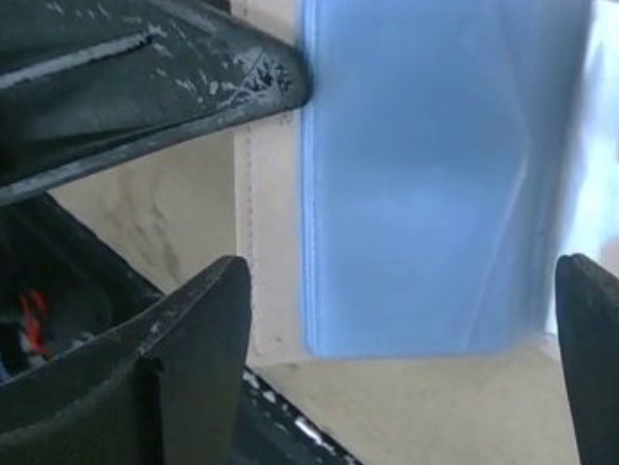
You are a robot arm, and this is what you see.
farther item, the surface at (50, 9) vs the surface at (102, 444): The surface at (50, 9).
the surface at (77, 453) camera distance: 8 cm.
the surface at (529, 293) minus the surface at (459, 24) depth: 3 cm.
dist the surface at (237, 187) to the surface at (529, 293): 8 cm.
d(the surface at (77, 453), the surface at (50, 9)): 12 cm.
lens-to-surface at (237, 187) distance: 19 cm.
